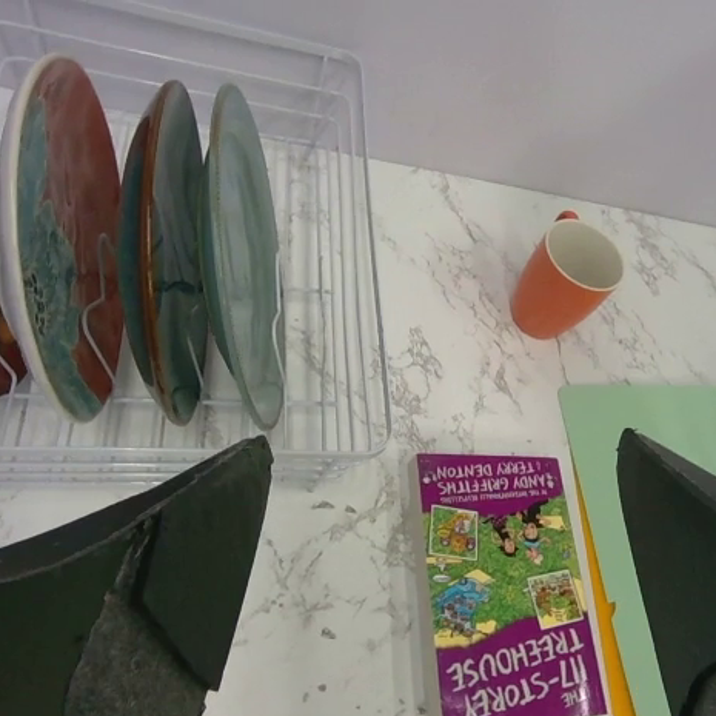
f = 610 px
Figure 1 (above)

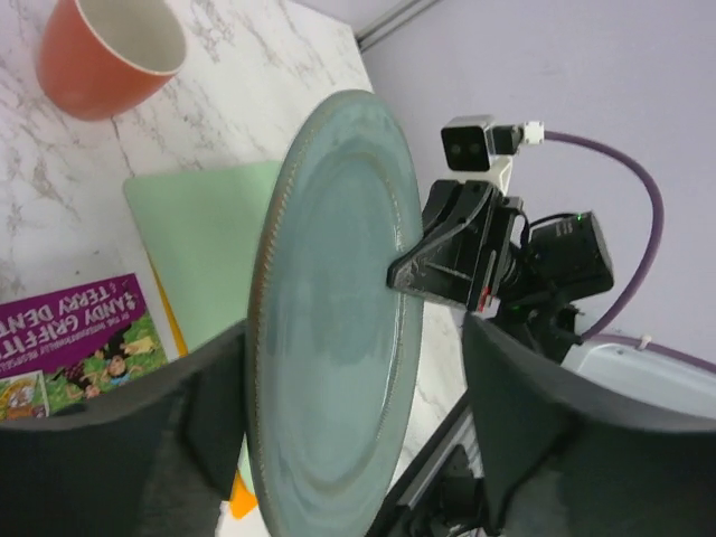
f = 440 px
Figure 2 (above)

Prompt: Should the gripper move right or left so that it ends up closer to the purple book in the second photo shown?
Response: left

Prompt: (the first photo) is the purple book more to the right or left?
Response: right

